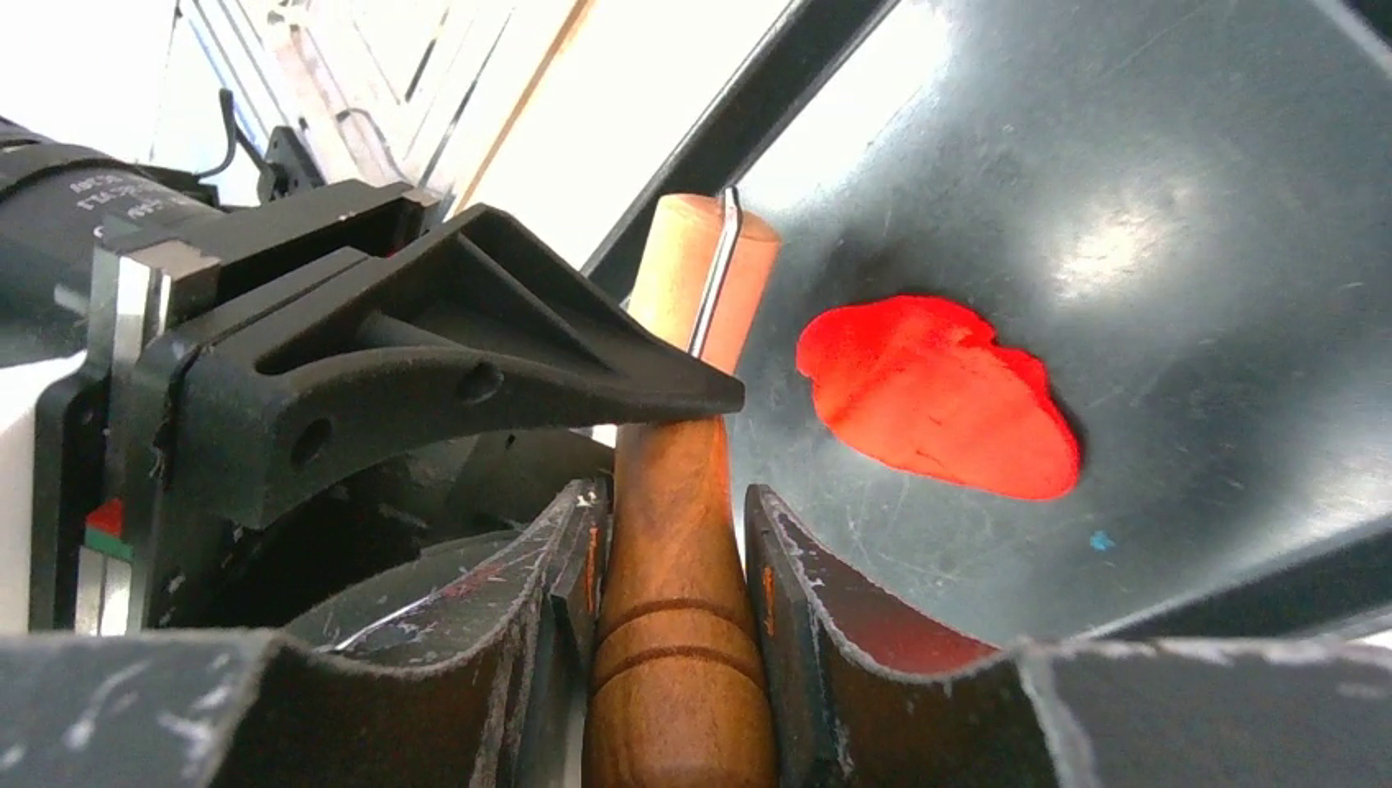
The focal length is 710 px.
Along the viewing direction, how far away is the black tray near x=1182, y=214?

approximately 19.8 centimetres

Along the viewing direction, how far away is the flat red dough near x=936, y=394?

approximately 24.1 centimetres

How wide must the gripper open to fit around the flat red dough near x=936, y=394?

approximately 6.0 centimetres

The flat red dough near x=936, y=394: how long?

approximately 9.8 centimetres

